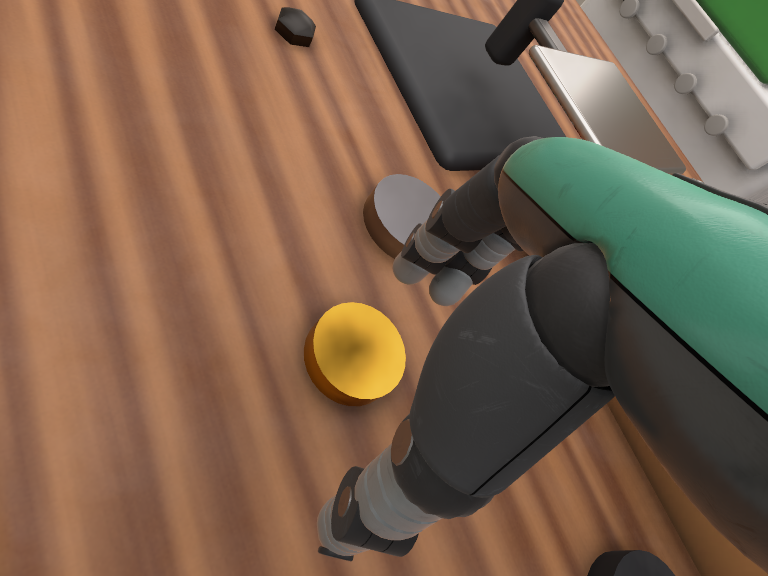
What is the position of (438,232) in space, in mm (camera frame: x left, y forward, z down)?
(-24, 206, -24)

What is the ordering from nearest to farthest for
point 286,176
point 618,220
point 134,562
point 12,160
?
point 618,220
point 134,562
point 12,160
point 286,176

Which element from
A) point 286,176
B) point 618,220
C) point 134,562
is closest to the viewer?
point 618,220

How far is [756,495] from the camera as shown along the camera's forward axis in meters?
0.062

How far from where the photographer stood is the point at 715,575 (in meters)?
0.339

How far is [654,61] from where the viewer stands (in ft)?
3.828

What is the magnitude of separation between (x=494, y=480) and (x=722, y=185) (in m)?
1.279

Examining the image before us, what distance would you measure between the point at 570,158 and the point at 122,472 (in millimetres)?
217

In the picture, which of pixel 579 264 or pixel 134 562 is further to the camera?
pixel 134 562

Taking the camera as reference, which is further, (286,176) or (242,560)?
(286,176)

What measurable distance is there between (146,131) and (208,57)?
3.62 inches

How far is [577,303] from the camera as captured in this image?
8.9 cm

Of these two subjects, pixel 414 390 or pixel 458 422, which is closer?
pixel 458 422

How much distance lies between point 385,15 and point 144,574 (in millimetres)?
489

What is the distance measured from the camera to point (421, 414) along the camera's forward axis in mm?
117

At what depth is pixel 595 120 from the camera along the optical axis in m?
0.367

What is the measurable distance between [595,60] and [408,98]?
173 mm

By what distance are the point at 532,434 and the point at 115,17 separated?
37.6cm

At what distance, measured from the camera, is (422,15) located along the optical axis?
509 millimetres

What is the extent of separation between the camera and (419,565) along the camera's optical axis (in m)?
0.252

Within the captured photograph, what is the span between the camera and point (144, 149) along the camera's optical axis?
0.286 m

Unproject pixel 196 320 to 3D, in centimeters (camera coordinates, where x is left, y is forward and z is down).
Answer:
(10.1, 25.4, 1.8)

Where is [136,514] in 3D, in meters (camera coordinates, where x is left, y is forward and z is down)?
(0.107, 0.203, 0.098)
